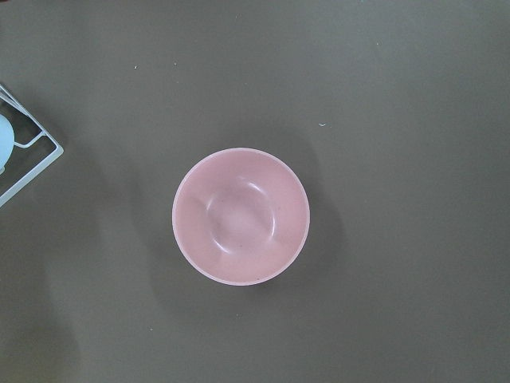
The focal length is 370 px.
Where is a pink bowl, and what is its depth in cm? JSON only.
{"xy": [241, 211], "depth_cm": 41.5}
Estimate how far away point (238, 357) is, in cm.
39.0
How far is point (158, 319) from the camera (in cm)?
39.3
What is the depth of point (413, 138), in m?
0.445
